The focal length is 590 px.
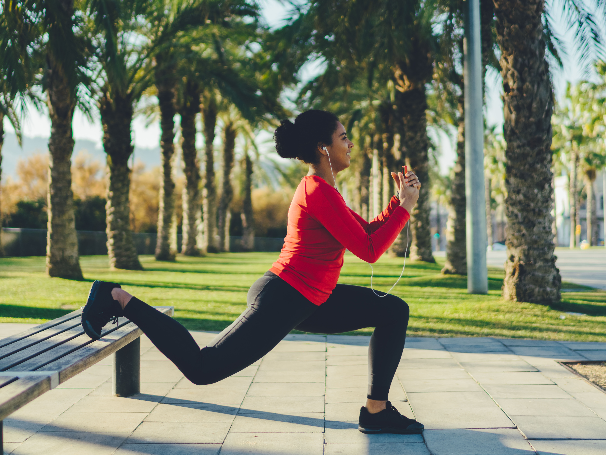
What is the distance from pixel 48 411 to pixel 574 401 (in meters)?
3.34

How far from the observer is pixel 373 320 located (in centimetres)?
313

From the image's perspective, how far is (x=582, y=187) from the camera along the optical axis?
62504 mm

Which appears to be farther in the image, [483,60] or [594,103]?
[594,103]

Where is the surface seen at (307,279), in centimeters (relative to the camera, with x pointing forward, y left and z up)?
(293, -2, -26)

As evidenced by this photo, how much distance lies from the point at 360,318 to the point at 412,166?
12925 mm

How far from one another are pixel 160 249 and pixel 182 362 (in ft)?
56.2

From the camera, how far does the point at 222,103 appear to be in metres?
22.8

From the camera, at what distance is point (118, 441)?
3.19 meters

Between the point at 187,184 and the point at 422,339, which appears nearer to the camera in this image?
the point at 422,339

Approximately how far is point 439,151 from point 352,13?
21.3 m

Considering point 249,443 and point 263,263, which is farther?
point 263,263

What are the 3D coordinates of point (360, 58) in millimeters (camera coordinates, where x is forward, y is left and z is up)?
(12853, -1252, 3686)

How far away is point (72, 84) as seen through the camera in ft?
32.9

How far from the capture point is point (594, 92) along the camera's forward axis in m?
36.0

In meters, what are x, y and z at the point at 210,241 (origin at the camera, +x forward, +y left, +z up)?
(26.40, 4.07, -0.63)

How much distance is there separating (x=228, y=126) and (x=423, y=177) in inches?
562

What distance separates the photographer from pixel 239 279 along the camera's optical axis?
13.8 meters

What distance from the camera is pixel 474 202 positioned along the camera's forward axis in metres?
10.1

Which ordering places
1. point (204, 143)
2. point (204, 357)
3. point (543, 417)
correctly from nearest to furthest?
point (204, 357), point (543, 417), point (204, 143)

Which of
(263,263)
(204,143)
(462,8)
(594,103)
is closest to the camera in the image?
(462,8)

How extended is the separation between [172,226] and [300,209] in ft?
58.3

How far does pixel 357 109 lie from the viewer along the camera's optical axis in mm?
24451
